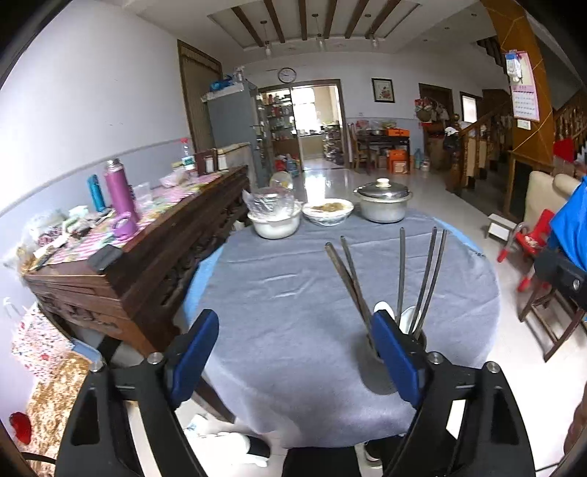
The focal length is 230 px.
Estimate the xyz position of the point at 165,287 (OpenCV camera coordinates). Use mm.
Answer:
(-316, 89, 491)

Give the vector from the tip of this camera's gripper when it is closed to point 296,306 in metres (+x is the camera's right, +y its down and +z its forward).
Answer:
(0.009, 0.083, 0.342)

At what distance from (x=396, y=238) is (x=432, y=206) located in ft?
7.300

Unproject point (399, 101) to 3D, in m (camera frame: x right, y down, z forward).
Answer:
(2.316, -3.269, 3.701)

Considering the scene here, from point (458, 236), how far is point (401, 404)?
60.5 cm

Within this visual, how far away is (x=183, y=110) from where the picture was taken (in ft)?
6.789

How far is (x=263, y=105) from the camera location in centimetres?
392.4

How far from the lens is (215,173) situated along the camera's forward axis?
3.321ft

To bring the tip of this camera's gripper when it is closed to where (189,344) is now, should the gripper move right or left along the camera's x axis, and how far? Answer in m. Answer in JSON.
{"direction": "left", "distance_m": 0.045}

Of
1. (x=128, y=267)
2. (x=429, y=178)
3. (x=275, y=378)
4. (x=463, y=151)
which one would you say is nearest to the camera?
(x=275, y=378)

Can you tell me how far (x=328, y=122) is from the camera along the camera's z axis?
4432mm

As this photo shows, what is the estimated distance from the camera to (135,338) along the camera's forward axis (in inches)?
15.67

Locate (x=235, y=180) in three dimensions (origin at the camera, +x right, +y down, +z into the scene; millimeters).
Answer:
(-265, -329, 983)

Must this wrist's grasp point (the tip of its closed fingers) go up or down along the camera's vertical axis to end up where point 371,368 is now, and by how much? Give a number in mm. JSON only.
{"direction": "down", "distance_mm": 156}

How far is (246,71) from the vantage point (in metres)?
3.585

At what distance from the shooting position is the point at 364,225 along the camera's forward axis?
0.758m

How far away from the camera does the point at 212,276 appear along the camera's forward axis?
61.0 cm

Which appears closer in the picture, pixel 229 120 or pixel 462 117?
pixel 229 120

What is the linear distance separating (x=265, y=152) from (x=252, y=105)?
0.844m

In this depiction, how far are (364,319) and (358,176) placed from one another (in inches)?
159.53

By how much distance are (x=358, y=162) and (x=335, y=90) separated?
1.703 meters

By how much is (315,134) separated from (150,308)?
5.152 m

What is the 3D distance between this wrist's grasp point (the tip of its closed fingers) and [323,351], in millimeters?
279

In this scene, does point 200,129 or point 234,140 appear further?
point 234,140

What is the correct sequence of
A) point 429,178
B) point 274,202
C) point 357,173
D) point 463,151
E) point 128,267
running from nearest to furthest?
point 128,267, point 274,202, point 463,151, point 429,178, point 357,173

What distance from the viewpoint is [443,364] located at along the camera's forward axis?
2.73 inches

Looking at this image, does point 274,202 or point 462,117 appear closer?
point 274,202
